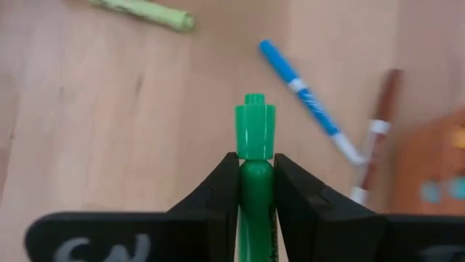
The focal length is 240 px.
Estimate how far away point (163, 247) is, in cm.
3.5
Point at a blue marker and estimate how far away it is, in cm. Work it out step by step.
Pixel: (281, 65)
Edge pixels: (261, 41), (361, 163)
Apparent size = √((361 − 261)² + (163 − 41)²) = 158 px
True size ≈ 14.1 cm
Distance = focal length × true size ÷ apparent size = 240 × 14.1 ÷ 158 = 21.4 cm
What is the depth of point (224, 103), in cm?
22.7
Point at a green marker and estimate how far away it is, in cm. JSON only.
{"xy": [256, 112], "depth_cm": 9.9}
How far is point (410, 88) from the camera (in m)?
0.207
